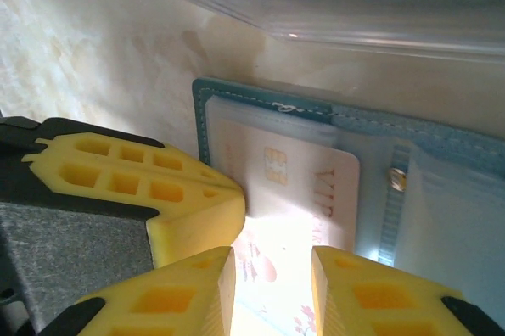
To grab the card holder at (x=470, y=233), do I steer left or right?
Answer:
right
